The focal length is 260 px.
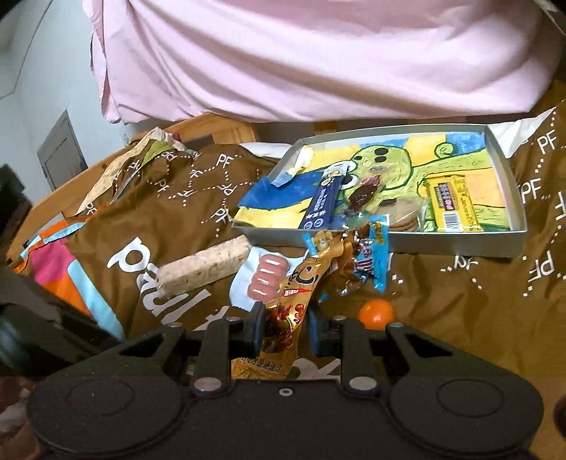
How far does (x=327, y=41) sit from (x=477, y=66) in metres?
0.275

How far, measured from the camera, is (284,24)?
38.3cm

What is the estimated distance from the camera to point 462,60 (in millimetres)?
290

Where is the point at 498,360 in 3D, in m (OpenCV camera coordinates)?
(0.148, 0.081, 0.126)

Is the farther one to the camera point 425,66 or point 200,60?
point 200,60

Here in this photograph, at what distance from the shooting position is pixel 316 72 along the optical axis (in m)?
0.389

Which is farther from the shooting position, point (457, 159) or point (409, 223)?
point (457, 159)

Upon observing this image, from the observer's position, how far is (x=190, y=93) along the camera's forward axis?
1.819 ft

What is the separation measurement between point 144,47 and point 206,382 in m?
0.809

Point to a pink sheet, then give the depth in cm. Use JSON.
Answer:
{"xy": [318, 53], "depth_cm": 38.1}

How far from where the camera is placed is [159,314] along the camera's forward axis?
0.896 feet

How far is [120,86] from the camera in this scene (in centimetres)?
54.5

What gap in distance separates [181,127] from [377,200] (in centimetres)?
55.6

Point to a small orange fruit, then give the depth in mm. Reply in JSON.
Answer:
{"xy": [376, 313], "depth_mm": 197}

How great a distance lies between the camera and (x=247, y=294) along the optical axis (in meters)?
0.264

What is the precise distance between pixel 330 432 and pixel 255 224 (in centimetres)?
32.8

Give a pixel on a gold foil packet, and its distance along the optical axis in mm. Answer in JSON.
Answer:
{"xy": [304, 280], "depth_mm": 143}

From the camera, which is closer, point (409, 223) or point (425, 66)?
point (409, 223)

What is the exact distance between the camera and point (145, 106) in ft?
1.957

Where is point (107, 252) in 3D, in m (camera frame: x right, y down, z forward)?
(-0.278, 0.012, 0.344)
